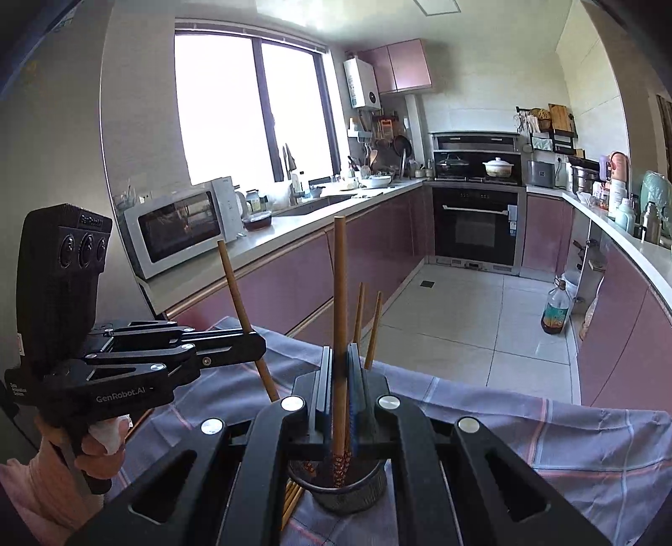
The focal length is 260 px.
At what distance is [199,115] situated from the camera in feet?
3.485

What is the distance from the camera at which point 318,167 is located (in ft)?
6.772

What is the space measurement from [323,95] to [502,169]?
5.619 ft

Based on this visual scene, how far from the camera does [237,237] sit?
0.971 m

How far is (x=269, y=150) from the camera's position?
1568 mm

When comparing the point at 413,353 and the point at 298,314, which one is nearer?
the point at 298,314

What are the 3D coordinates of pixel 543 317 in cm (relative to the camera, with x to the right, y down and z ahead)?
(132.1, 16.9, 126.1)

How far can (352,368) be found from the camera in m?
0.102

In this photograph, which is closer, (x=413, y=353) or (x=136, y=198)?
(x=136, y=198)

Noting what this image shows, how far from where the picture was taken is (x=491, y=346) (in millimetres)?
1285

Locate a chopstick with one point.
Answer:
(339, 285)

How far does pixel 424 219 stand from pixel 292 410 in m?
2.387

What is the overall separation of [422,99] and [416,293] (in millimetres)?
2046

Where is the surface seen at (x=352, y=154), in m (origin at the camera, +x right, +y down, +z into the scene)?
(0.134, -1.226, 2.087)

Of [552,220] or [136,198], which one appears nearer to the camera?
[136,198]

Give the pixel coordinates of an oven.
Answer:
(477,227)

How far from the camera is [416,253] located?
84.57 inches

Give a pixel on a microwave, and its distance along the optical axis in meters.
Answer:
(181, 229), 0.746 meters

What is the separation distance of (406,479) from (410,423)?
2.0cm

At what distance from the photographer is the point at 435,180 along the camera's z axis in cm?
202.3

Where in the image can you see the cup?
(349,492)
